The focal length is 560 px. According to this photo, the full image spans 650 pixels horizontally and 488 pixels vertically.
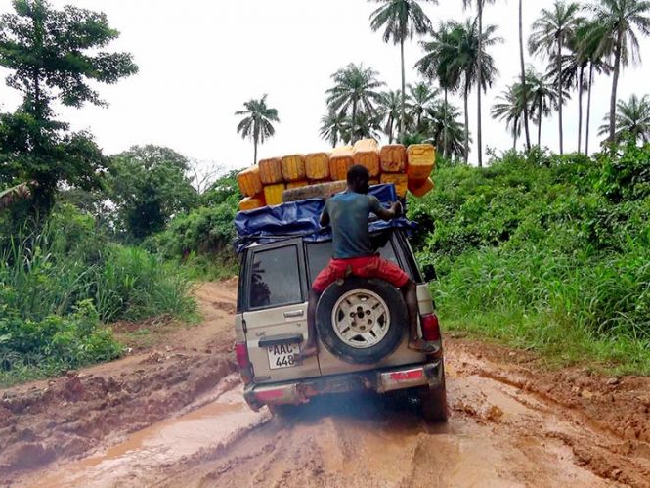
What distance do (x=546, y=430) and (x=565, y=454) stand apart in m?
0.68

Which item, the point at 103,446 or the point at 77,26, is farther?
the point at 77,26

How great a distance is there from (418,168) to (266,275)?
2466 mm

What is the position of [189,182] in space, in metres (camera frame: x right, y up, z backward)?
(-10.37, 4.70, -42.63)

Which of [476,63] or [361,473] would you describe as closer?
[361,473]

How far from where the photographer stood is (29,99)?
1377 cm

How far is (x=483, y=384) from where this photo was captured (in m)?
6.64

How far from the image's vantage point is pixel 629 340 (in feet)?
22.2

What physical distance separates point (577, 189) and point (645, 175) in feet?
12.5

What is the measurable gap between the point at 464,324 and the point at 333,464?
6.11 m

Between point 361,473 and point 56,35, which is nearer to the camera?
point 361,473

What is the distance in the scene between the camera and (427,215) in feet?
58.7

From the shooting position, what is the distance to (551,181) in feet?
63.9

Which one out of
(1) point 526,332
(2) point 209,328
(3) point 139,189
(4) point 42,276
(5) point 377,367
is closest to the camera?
(5) point 377,367

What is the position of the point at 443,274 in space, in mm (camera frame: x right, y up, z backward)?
(2785, -714, -13298)

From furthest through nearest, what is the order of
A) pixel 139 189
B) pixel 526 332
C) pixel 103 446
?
pixel 139 189 → pixel 526 332 → pixel 103 446

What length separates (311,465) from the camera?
3876 millimetres

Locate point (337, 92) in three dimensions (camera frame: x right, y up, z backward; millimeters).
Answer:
(1093, 13111, -48629)

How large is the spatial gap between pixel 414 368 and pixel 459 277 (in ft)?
23.3

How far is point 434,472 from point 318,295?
1.53m

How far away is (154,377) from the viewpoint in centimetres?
808

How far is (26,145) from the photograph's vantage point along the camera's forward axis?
13594mm

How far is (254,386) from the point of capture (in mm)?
4730
